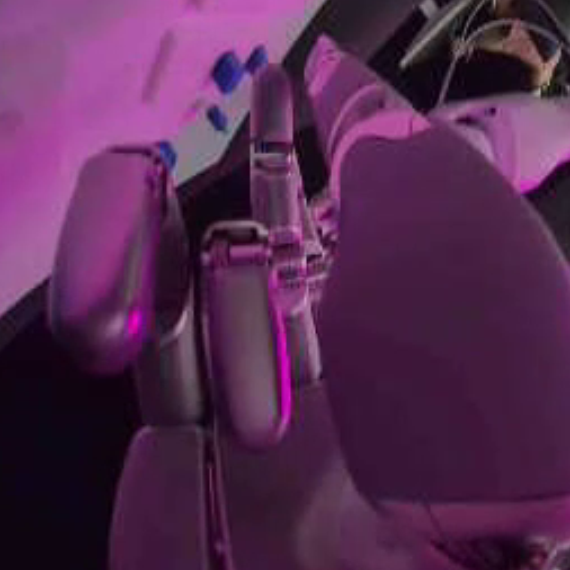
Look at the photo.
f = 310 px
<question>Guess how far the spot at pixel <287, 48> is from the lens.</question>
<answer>Depth: 28.1 centimetres.</answer>
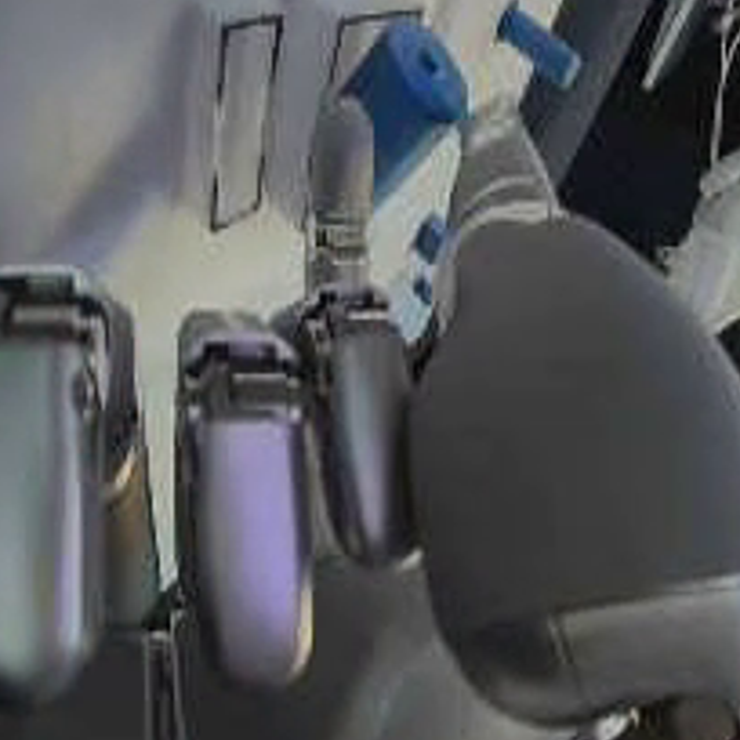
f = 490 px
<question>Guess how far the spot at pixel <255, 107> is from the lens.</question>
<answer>Depth: 12.2 centimetres.</answer>
